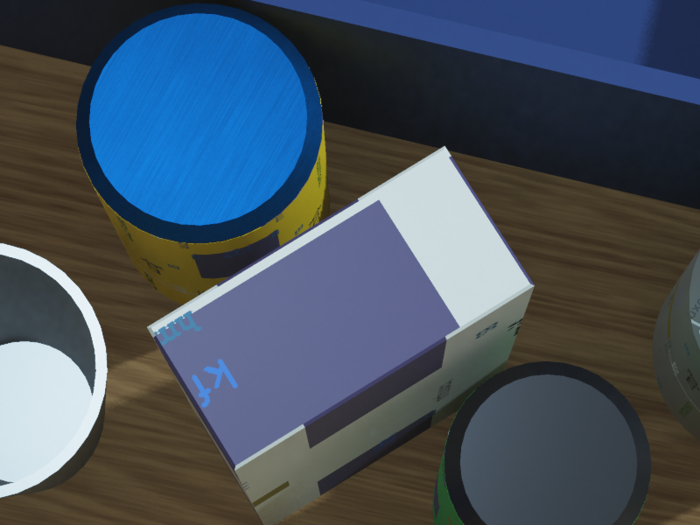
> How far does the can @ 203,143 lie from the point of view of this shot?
0.669 m
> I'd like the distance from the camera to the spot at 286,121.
0.670 m
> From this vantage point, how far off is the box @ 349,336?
0.602 m
